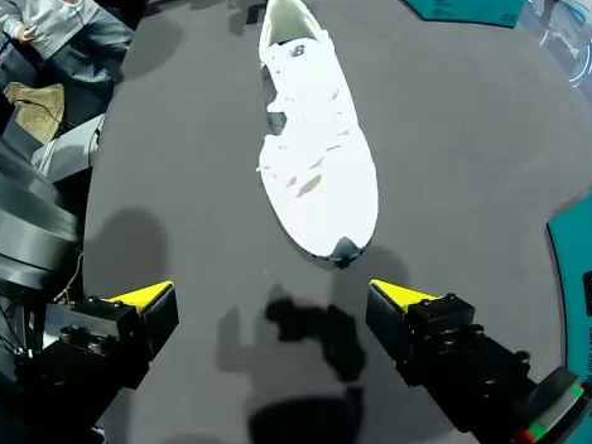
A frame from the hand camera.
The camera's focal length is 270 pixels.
How far back from the lens is the spot at (296,182)?
217 mm
depth from camera for the spot at (277,220)
272 mm
Find the depth of the spot at (191,46).
386 mm
which one is more distant the spot at (308,270) or the spot at (402,91)
the spot at (402,91)
Could you estimate how far the spot at (327,133) is from the camera?
205 mm
What's the 3D distance the spot at (277,220) to the spot at (296,182)?
66 mm
How far is the spot at (283,120) from where the picture was taken?
229 mm
